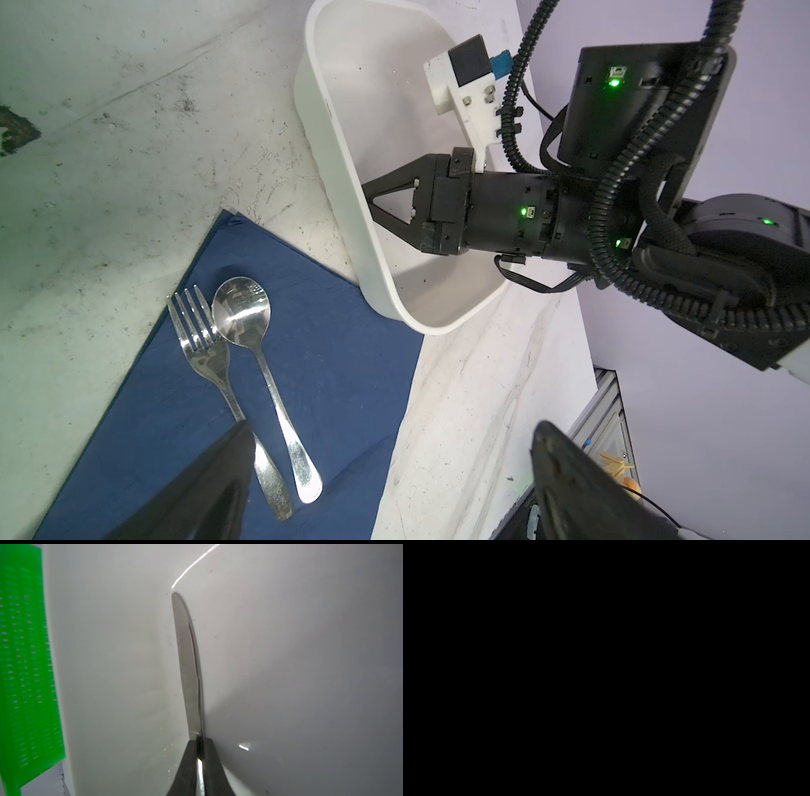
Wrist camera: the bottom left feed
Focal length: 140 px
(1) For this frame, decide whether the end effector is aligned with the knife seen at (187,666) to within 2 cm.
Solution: no
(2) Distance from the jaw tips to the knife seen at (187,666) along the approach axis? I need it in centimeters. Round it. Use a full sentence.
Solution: Depth-wise, along the approach, the knife seen at (187,666) lies in front of the fingers by 3 cm.
